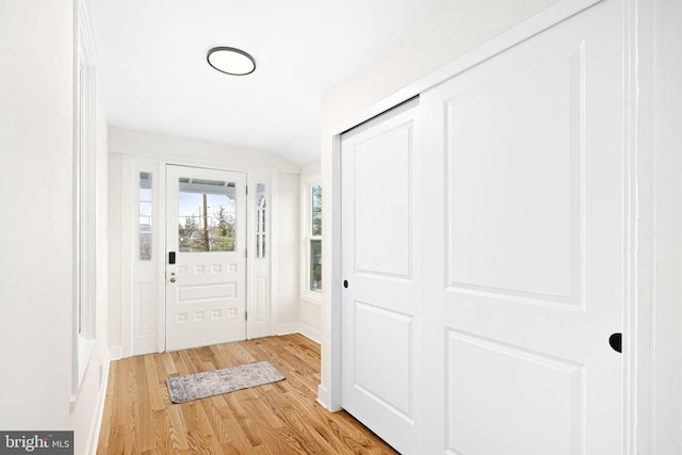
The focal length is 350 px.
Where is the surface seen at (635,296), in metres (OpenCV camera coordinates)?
(0.83, 0.20, 0.98)

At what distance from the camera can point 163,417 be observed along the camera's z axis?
2385 mm

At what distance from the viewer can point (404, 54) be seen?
1.93 meters

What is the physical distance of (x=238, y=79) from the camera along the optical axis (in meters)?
2.55

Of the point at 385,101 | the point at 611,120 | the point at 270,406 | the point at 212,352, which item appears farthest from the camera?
the point at 212,352

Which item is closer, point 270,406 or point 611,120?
point 611,120

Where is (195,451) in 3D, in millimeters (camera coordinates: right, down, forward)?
(-845, 1301, 2010)

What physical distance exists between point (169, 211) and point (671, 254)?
405cm

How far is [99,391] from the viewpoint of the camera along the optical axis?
242 cm

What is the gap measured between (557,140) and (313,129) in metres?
2.63

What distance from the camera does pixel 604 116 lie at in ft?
3.70

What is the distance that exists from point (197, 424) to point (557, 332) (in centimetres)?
223

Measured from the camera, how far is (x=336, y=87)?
2559 mm

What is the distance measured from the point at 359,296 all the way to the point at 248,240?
91.3 inches

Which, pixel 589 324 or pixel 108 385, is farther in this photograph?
pixel 108 385

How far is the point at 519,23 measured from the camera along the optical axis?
1.35 metres

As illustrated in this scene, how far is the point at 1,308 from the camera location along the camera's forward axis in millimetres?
642

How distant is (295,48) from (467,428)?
2265mm

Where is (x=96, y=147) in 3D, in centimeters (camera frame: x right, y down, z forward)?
(-158, -52, 223)

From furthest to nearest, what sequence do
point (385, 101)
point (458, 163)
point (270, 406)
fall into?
point (270, 406) → point (385, 101) → point (458, 163)

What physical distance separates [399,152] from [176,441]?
2192mm

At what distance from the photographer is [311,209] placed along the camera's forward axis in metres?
4.49

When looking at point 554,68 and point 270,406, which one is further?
point 270,406
